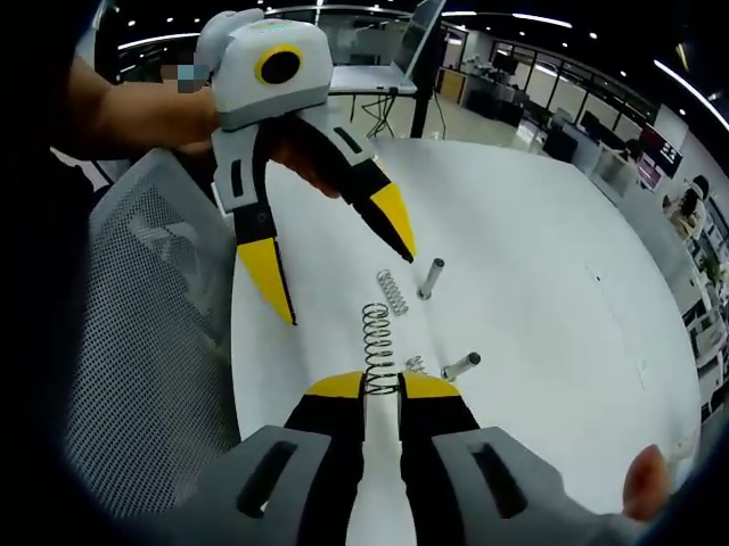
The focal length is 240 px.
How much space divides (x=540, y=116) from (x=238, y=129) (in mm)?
5666

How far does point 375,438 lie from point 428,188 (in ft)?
1.26

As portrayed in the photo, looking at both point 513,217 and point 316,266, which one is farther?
point 513,217

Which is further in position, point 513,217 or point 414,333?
point 513,217

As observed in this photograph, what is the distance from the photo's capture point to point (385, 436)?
6.81 inches

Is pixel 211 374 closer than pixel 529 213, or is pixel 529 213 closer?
pixel 211 374

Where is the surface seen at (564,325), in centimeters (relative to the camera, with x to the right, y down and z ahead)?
(26.4, 7.7, 25.1)

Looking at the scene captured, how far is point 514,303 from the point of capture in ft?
0.88

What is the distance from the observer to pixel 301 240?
11.86 inches

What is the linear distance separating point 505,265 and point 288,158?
299 millimetres

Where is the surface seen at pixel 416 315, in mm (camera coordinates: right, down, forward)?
(45, 48, 250)

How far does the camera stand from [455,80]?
3.59 meters

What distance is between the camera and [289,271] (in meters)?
0.27

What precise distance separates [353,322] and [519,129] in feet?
19.00

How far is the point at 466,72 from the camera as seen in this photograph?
135.68 inches

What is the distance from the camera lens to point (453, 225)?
0.35 m

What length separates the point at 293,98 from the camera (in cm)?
11.4
